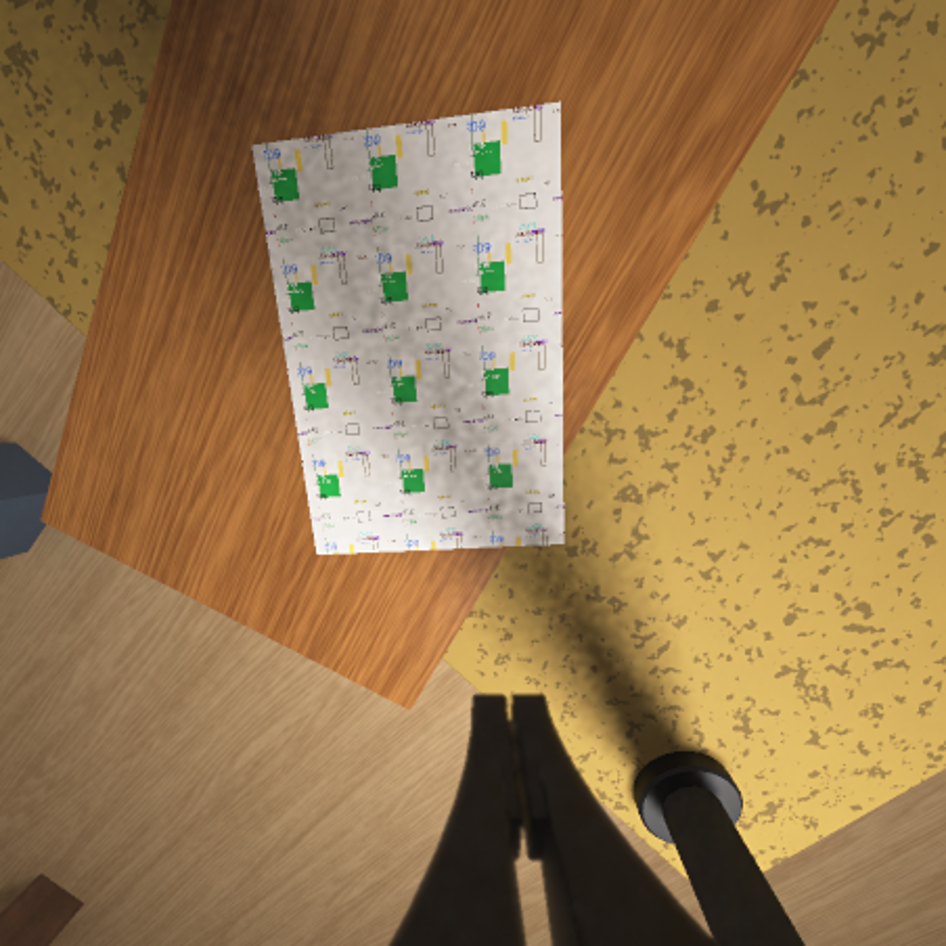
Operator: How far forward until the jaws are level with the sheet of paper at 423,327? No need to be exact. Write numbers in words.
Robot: thirty centimetres
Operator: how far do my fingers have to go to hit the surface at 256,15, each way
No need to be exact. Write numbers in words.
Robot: left: fourteen centimetres, then up: twenty-six centimetres, then forward: thirty-four centimetres
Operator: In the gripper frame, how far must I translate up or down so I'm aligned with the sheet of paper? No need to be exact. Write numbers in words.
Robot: up: seven centimetres
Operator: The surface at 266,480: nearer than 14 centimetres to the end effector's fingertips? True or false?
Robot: false
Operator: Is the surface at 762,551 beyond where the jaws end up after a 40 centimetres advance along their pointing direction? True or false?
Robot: false
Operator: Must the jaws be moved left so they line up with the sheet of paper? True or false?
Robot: true
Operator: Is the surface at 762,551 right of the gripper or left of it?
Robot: right
